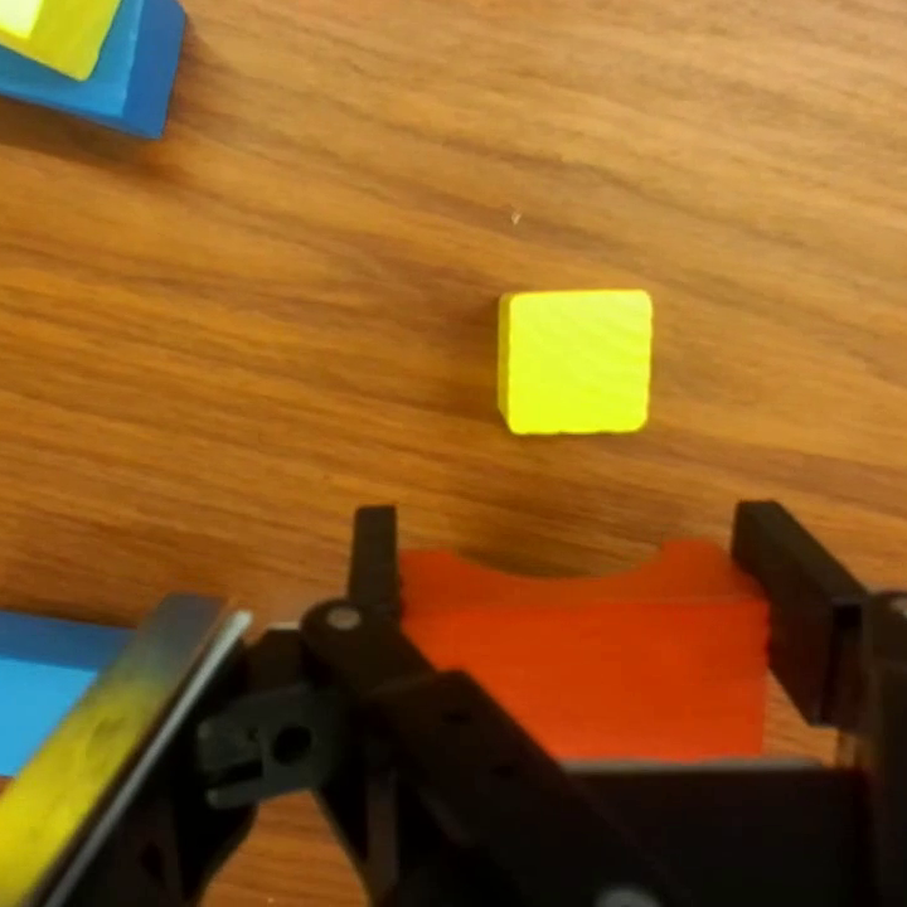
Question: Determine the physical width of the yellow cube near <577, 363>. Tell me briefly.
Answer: It's about 3.2cm across.

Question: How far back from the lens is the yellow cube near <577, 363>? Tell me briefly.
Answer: Depth: 19.3cm.

